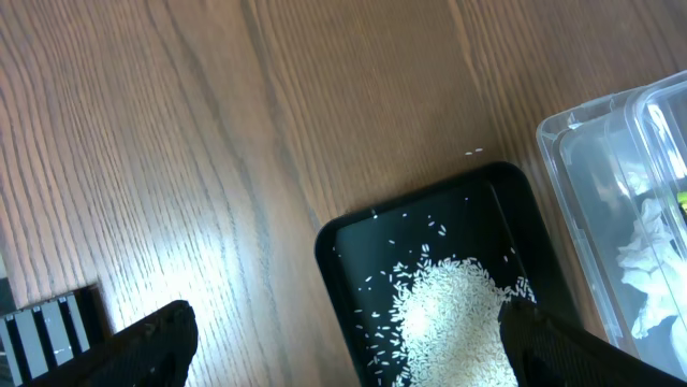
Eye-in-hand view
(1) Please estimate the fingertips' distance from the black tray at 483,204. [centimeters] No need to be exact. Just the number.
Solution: 26
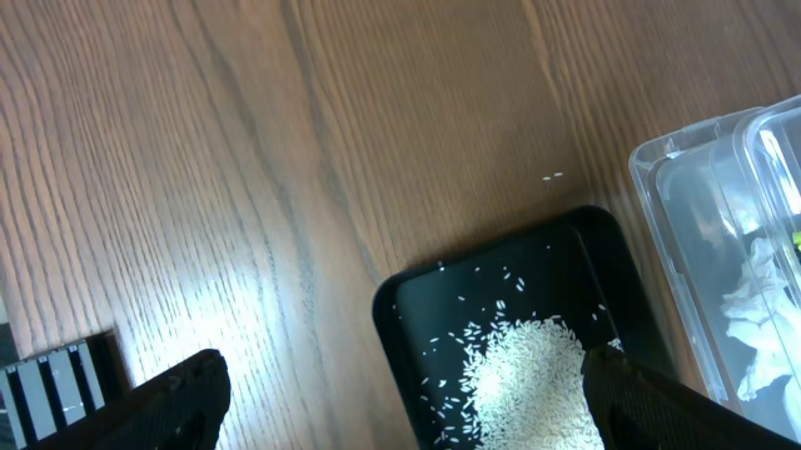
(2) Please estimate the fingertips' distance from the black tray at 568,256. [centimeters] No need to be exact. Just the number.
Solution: 26
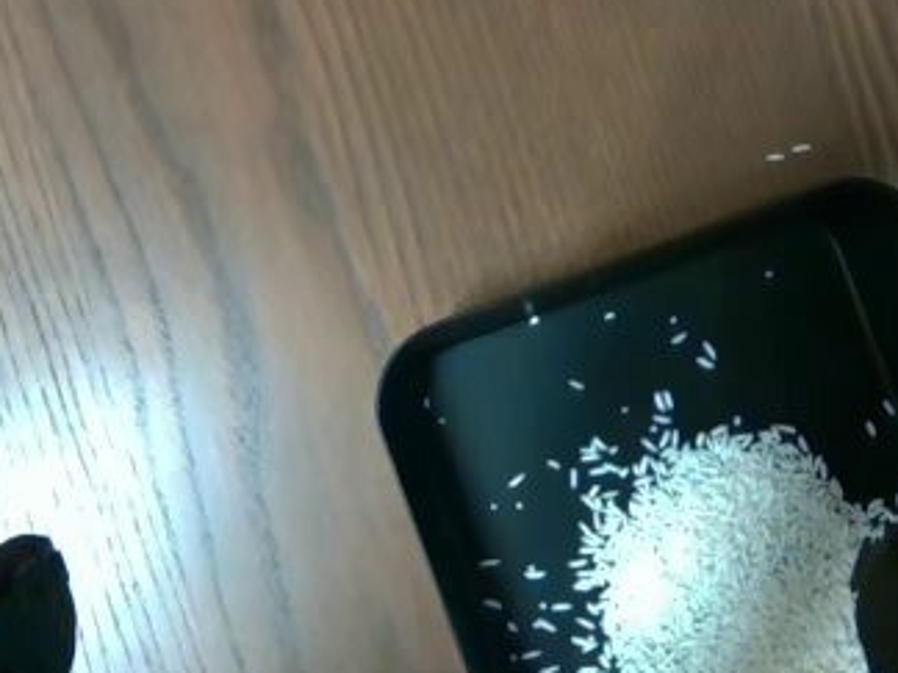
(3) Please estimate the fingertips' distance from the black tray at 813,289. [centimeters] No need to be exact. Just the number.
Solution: 26
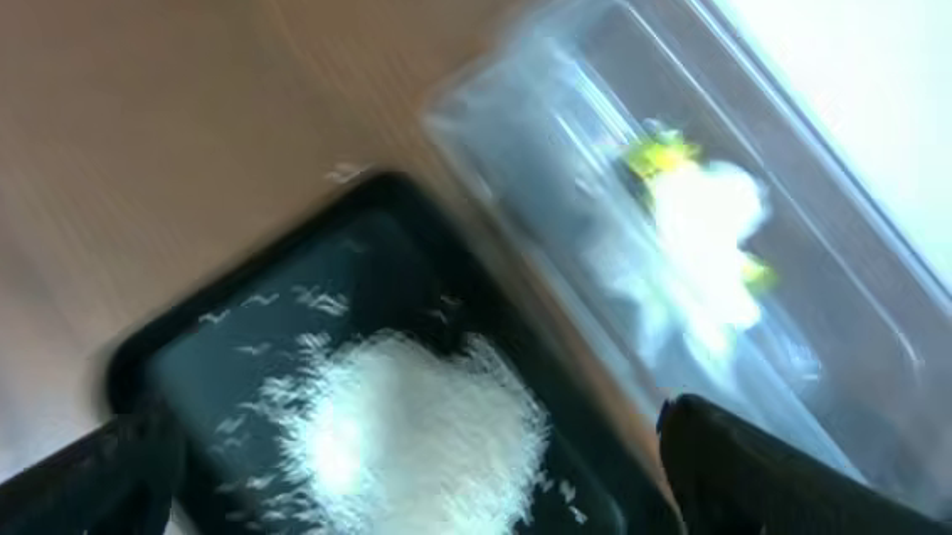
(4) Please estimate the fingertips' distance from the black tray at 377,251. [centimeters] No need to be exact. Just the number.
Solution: 23
